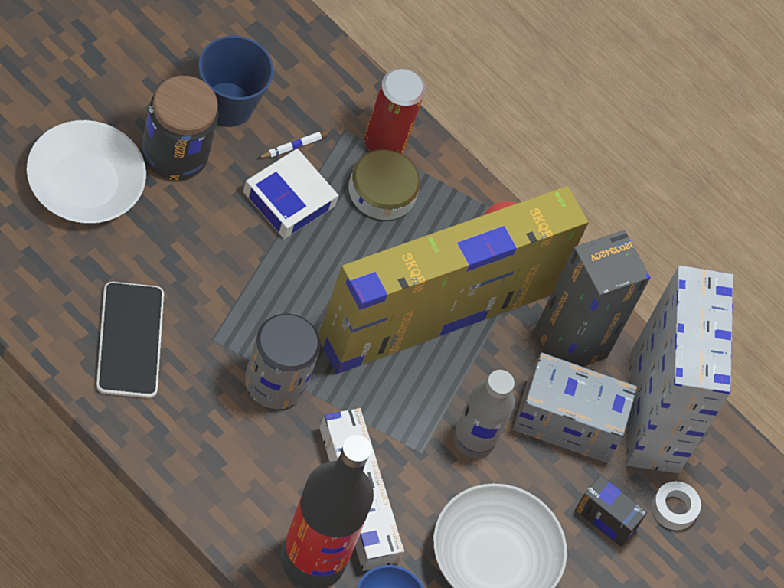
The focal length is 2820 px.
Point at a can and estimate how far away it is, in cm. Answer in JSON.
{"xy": [384, 184], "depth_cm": 344.9}
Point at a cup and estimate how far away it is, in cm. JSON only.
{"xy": [236, 76], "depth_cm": 350.5}
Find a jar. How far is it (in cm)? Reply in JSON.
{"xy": [180, 128], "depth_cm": 333.8}
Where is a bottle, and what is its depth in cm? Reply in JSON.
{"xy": [485, 415], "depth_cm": 324.1}
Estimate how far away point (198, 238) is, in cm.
340.8
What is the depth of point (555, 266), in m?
3.380
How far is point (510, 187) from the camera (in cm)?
430.5
